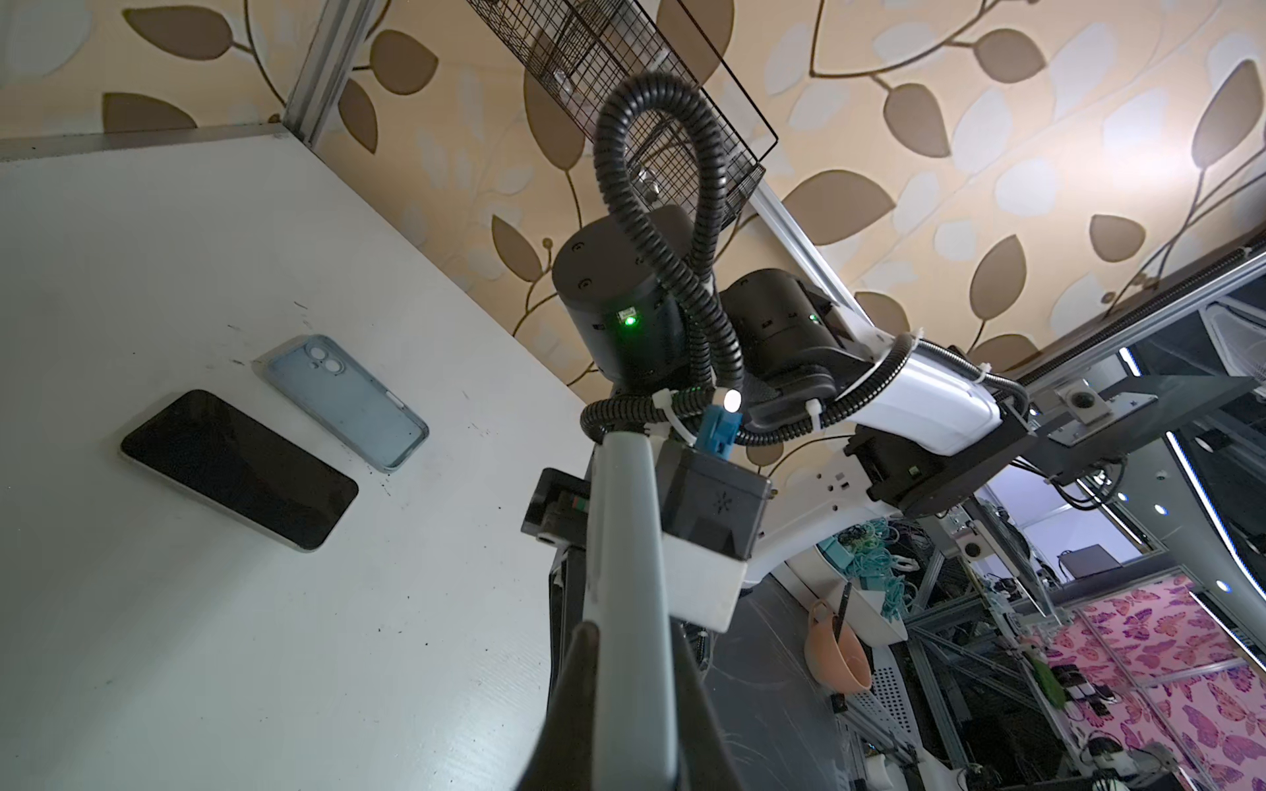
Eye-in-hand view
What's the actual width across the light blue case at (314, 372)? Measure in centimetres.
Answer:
Side to side, the width of the light blue case at (314, 372) is about 7.2 cm.
